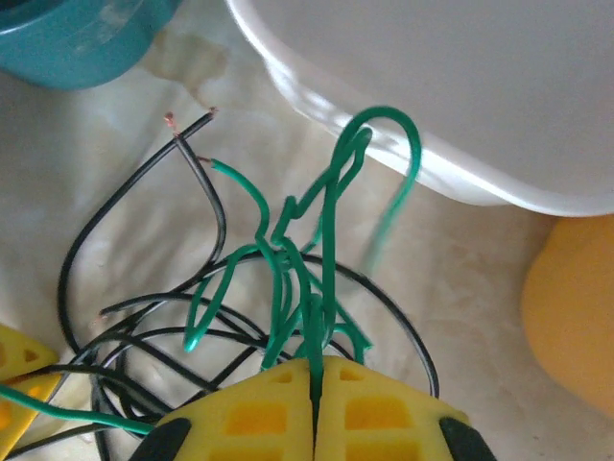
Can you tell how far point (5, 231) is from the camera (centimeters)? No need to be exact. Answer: 16 centimeters or so.
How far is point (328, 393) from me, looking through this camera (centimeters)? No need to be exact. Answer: Around 7 centimeters.
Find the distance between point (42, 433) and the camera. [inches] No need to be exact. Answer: About 6 inches from the camera.
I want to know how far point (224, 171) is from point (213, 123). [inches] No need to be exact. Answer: Around 1 inch, point to point.
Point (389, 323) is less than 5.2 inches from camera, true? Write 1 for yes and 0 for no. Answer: 0
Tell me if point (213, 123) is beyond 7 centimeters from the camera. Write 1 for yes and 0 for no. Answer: 1
